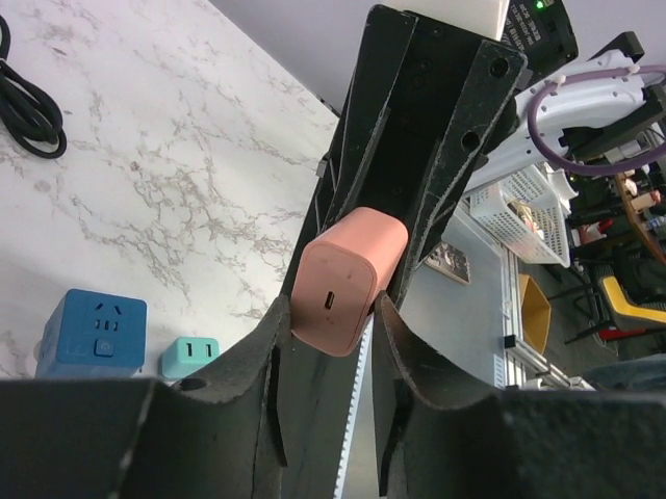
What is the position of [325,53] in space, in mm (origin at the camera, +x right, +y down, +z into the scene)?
(-26, -370, 759)

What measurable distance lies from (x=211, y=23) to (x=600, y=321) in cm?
392.2

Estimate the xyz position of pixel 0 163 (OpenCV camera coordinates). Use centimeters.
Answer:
(-31.8, -8.2, 37.9)

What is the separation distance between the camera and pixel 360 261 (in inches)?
5.06

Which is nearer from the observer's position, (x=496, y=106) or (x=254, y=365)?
(x=254, y=365)

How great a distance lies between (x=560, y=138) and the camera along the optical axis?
18.56 inches

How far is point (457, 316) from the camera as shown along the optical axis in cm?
79.5

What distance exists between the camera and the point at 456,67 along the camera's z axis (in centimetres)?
18.6

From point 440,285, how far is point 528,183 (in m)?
0.514

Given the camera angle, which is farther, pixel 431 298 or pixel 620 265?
pixel 620 265

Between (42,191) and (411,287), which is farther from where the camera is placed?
(411,287)

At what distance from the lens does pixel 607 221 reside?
11.683ft

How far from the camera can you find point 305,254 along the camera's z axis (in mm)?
134

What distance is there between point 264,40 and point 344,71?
6.21 inches

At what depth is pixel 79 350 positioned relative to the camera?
284 millimetres

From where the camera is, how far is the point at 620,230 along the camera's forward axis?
346.7 centimetres

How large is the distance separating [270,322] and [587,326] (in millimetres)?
4224

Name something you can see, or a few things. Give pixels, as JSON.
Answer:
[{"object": "black cable", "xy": [26, 104]}]
